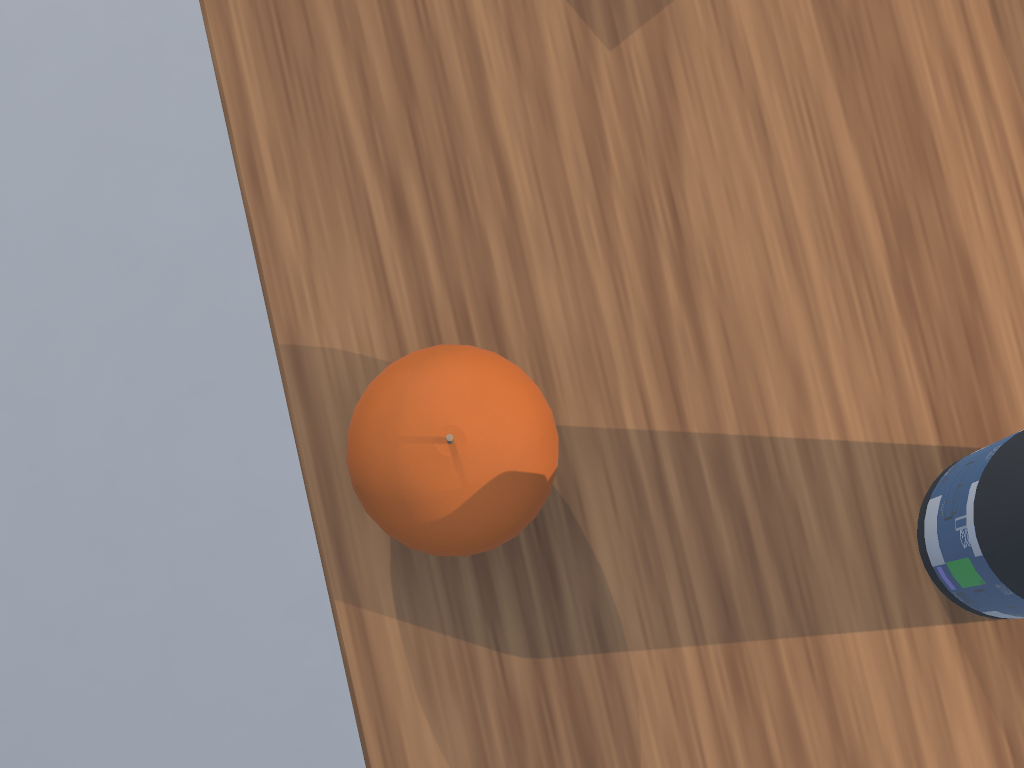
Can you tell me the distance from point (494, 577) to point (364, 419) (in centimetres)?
9.1

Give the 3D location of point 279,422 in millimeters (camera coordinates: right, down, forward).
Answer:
(-189, 31, 1781)

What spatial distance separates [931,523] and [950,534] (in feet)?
0.11

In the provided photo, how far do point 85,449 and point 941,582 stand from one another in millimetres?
1088

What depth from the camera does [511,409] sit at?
0.77 meters

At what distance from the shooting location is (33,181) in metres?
1.81

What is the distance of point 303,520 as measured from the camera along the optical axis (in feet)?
5.81

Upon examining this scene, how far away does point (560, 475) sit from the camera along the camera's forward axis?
83.4 cm

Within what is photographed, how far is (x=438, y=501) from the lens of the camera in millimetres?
766

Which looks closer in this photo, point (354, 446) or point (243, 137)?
point (354, 446)

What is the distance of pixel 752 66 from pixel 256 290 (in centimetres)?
98.9

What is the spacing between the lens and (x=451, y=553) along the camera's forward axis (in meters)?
0.79

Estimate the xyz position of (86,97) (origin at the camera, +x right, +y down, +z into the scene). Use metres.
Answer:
(-0.353, -0.238, 1.815)

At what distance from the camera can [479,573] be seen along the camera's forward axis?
82.9 centimetres

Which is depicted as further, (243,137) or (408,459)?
(243,137)

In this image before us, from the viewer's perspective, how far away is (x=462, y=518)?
76.9cm

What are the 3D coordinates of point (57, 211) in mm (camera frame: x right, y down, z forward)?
(-375, -142, 1803)

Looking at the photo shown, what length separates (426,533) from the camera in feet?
2.54

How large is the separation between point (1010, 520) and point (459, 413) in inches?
7.57

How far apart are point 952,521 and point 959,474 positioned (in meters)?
0.02
